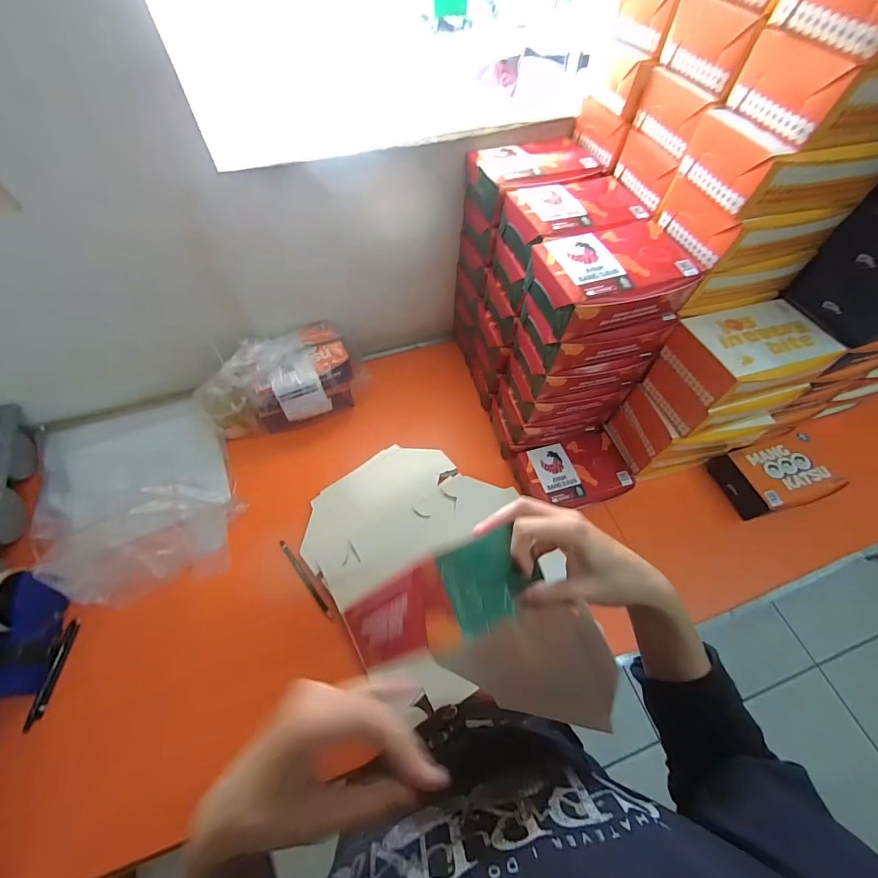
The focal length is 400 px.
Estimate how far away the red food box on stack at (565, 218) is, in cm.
56.2
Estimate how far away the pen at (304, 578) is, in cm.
65.0
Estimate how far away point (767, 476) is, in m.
0.68
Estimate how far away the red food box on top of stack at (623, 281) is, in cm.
50.3
